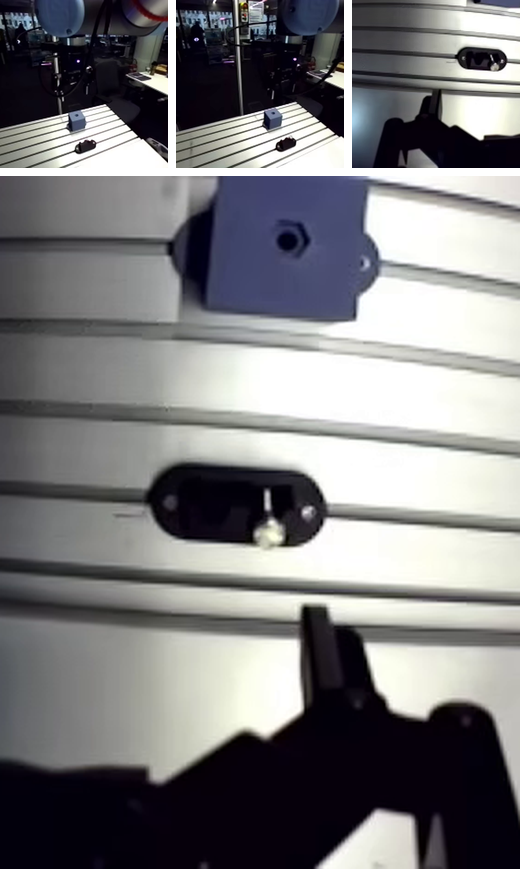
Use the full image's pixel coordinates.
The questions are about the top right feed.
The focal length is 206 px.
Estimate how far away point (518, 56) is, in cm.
43.1
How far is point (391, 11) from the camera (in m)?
0.393
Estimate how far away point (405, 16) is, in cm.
39.7
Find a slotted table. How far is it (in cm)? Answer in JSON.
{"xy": [380, 20], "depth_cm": 39.6}
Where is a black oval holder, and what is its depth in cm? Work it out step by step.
Location: (468, 58)
Edge pixels: (455, 56), (507, 61)
Size in pixels = sqrt((507 - 455)**2 + (61 - 56)**2) = 52 px
Actual size ~ 10.9 cm
Distance from the camera = focal length * actual size / size in pixels = 206 * 10.9 / 52 = 43.2 cm
